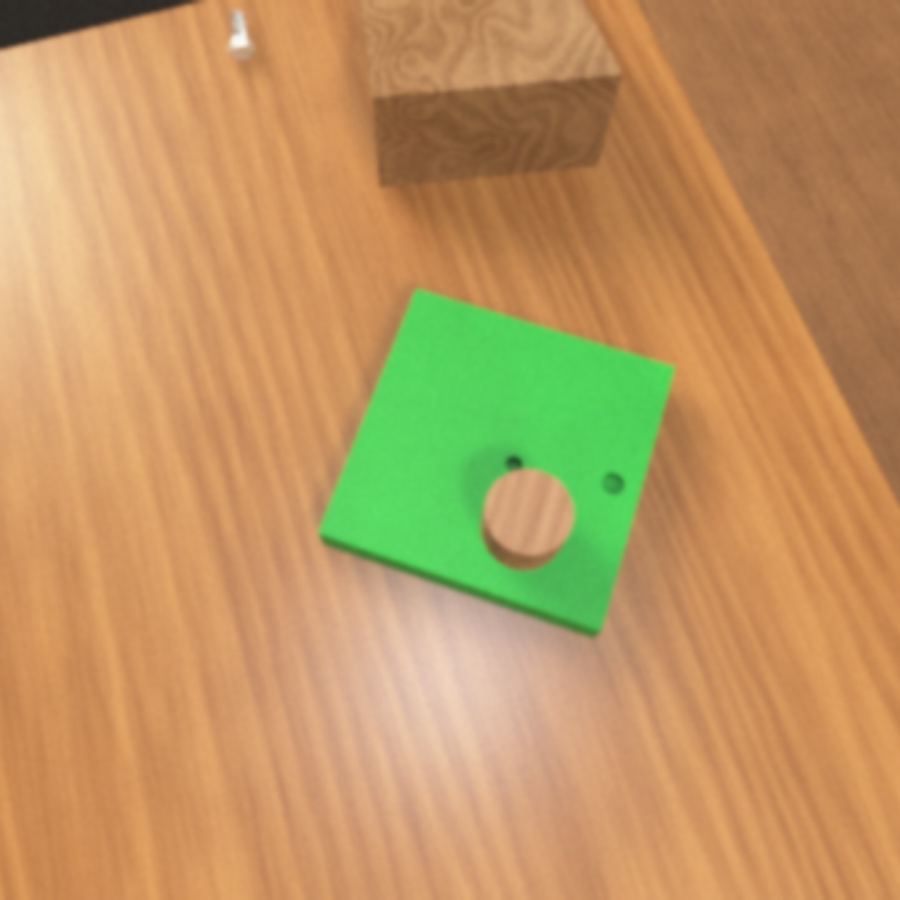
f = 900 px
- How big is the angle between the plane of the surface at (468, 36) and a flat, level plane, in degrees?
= 23
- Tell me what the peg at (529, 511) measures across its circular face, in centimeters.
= 3.7
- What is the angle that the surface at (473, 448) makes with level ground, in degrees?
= 0
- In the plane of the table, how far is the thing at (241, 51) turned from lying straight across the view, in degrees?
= 80
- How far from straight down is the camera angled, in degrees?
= 20
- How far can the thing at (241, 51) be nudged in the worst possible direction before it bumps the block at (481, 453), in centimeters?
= 18.8
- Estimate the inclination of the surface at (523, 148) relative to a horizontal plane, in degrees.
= 90
